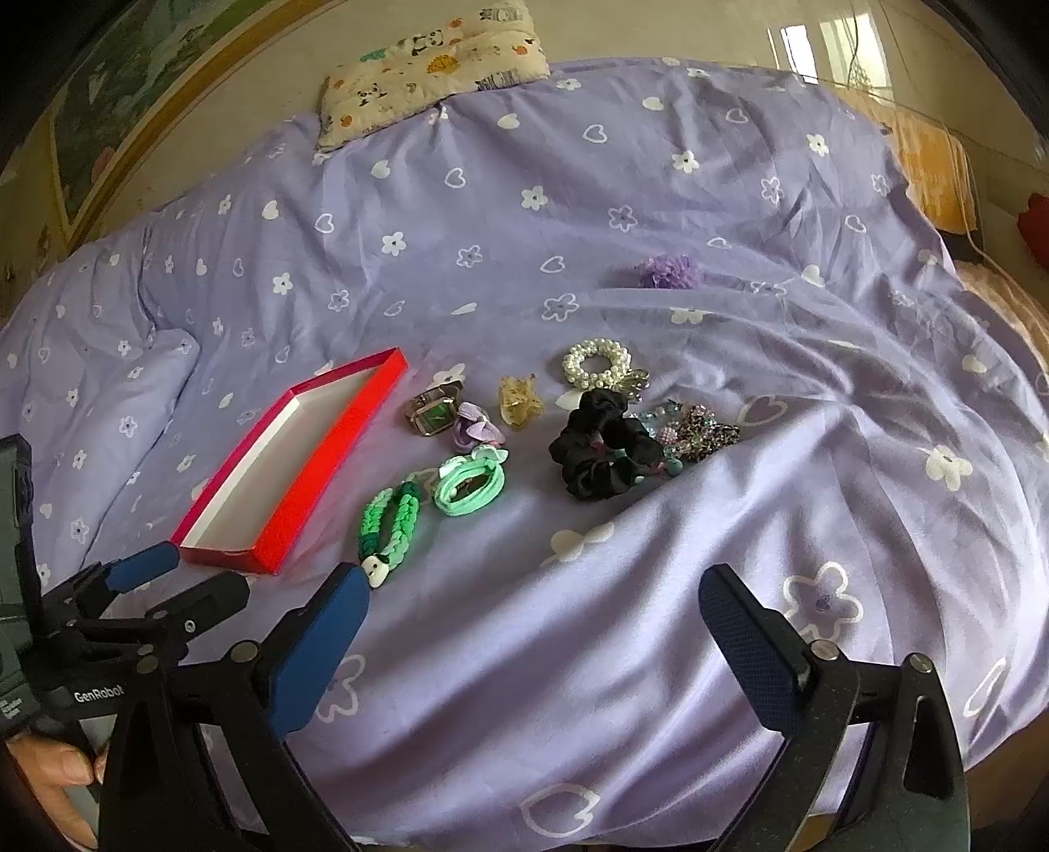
To touch the black scrunchie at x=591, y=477, would the camera have to travel farther than the purple pompom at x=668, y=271 is from it?
a. yes b. no
b. no
Pushing the red box at x=249, y=516 leftward: does that bring it nearer the image centre?
a. yes b. no
b. no
If the purple pompom were put where the black scrunchie is and the black scrunchie where the purple pompom is, would the black scrunchie be moving away from the camera?
a. no b. yes
b. yes
If a scanner read this picture from top to bottom, which of the purple pompom or the black scrunchie would get scanned last?
a. the purple pompom b. the black scrunchie
b. the black scrunchie
Scanning upward from the bottom edge of the image, which of the purple pompom or the black scrunchie do you hit last?
a. the black scrunchie b. the purple pompom
b. the purple pompom
